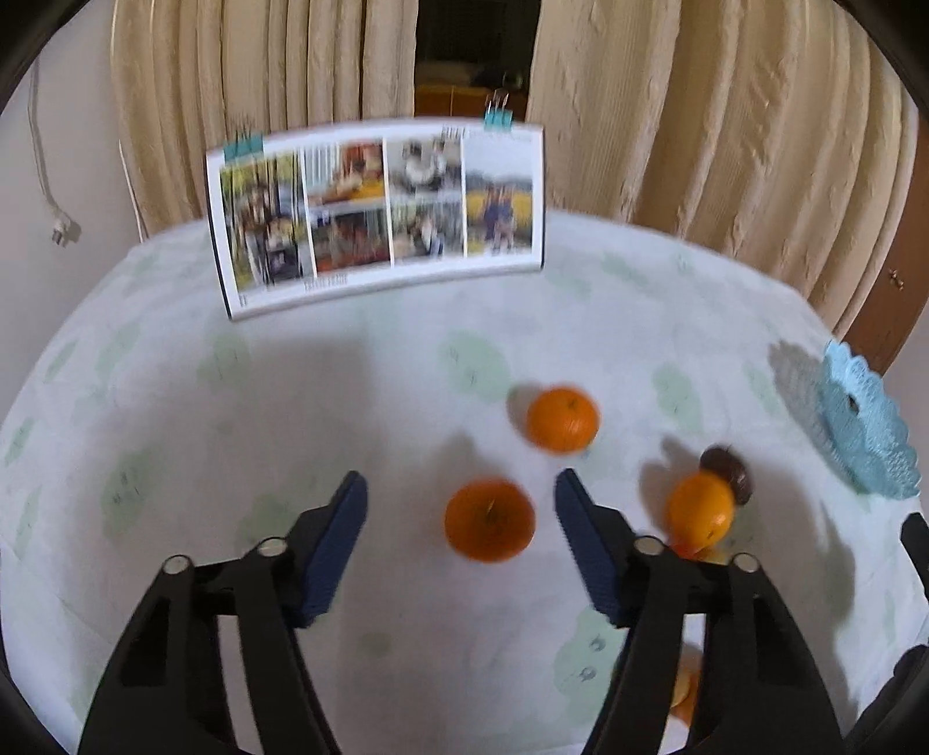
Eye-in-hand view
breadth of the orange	0.039 m.
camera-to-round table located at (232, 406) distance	0.197 m.
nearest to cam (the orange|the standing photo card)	The orange.
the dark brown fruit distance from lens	0.156 m.
